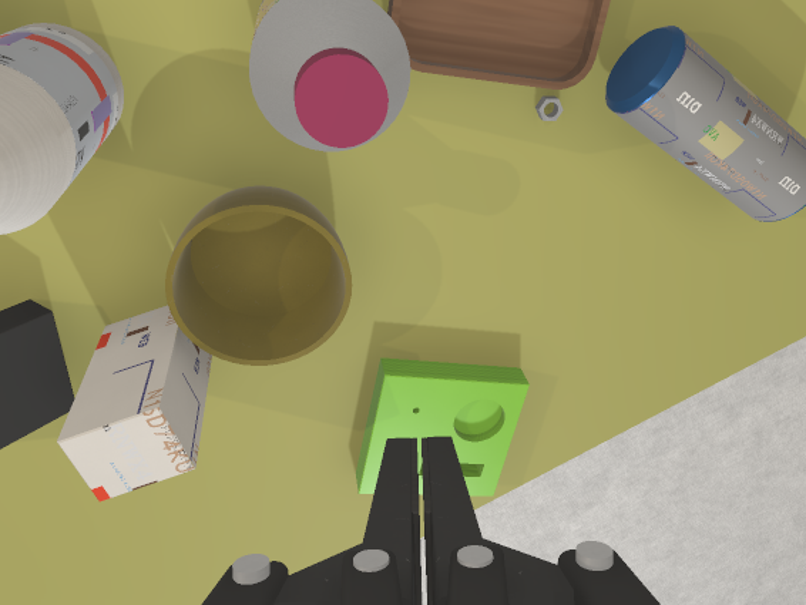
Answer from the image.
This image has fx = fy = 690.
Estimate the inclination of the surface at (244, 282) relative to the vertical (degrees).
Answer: 90
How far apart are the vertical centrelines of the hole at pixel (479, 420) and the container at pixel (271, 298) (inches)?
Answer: 7.2
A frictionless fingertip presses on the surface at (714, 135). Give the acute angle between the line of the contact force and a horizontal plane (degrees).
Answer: 75
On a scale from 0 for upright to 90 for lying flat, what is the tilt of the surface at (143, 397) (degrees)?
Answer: 0
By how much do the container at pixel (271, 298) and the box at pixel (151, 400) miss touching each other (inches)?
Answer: 0.2
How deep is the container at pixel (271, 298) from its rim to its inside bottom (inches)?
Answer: 1.6
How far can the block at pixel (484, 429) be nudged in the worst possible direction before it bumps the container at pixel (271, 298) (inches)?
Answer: 2.3
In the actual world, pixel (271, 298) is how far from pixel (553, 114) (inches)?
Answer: 7.8
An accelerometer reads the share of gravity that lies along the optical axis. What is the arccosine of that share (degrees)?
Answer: 31
